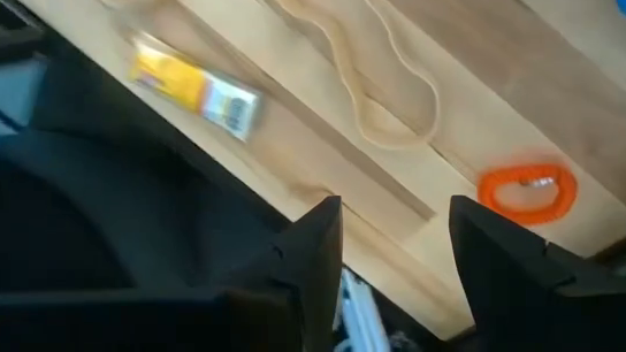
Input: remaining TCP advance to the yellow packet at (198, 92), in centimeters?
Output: 14.2 centimeters
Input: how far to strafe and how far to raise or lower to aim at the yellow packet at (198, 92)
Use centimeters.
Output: Left: 12.1 centimeters and up: 0.2 centimeters
